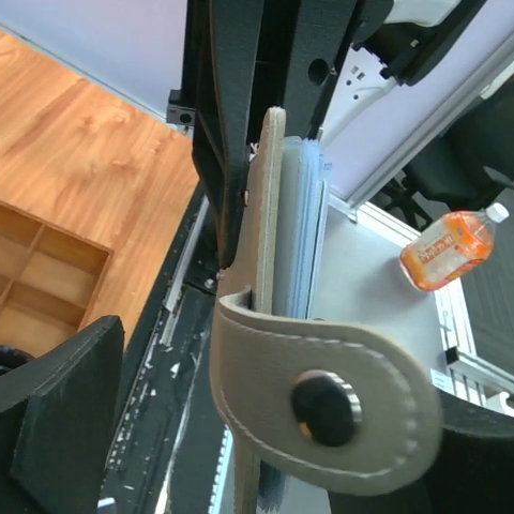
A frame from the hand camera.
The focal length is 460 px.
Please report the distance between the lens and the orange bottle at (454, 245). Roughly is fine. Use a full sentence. From the lens, the orange bottle at (454, 245) is about 0.82 m away.
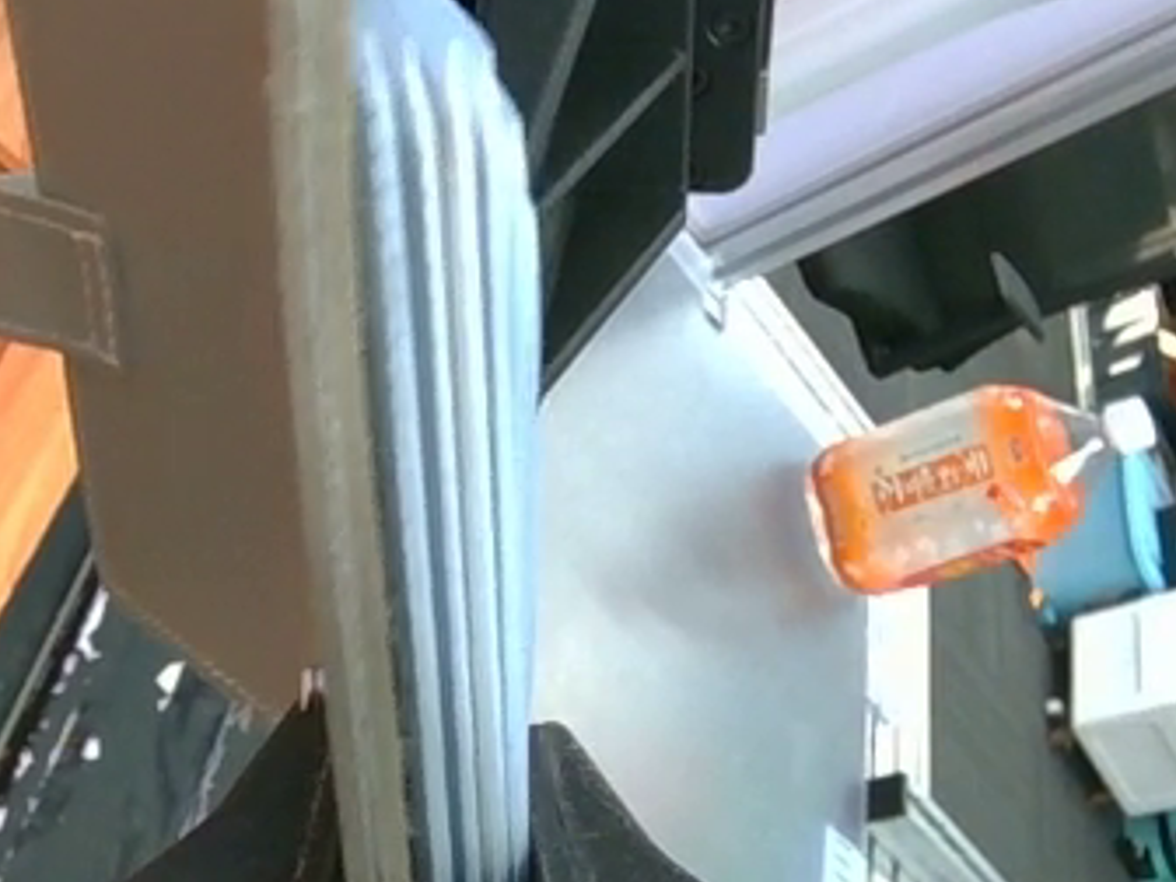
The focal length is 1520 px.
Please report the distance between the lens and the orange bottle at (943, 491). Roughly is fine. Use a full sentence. From the lens, the orange bottle at (943, 491) is about 0.91 m away.
